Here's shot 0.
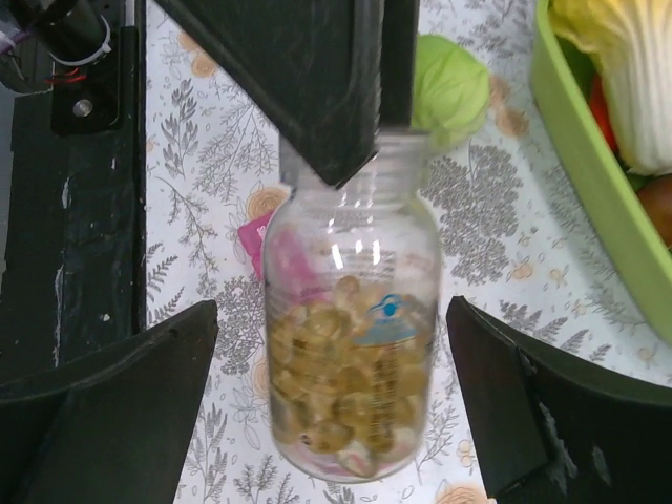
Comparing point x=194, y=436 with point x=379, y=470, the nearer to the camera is point x=379, y=470.
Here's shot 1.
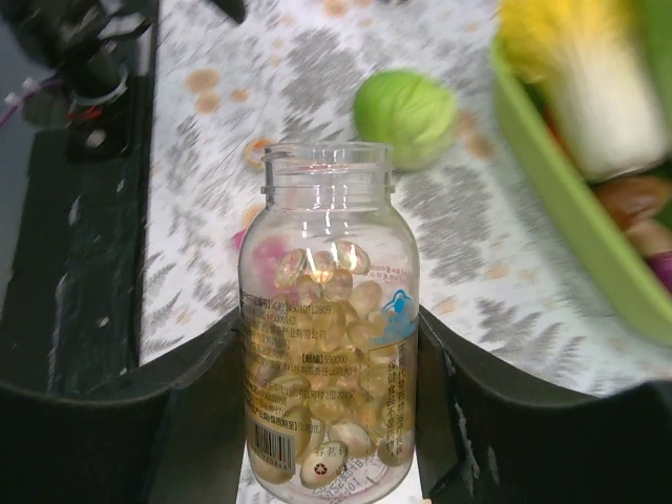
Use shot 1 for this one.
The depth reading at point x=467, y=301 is 36.1 centimetres.
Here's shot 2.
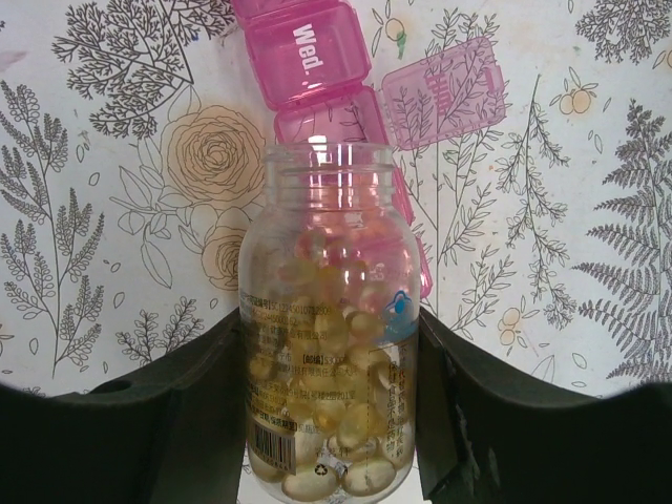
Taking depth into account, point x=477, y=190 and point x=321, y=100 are 8.3 centimetres apart.
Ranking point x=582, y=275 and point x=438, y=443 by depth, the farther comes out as point x=582, y=275.
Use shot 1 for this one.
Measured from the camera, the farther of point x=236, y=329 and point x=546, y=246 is point x=546, y=246.
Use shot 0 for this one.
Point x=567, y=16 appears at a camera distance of 31.5 centimetres.
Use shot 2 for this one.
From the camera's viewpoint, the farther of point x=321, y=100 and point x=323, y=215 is point x=321, y=100.
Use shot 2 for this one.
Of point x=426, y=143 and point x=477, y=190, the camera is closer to point x=426, y=143.
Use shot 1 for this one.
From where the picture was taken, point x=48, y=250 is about 40.1 centimetres away.
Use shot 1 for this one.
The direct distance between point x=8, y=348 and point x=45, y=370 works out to 4.4 centimetres.
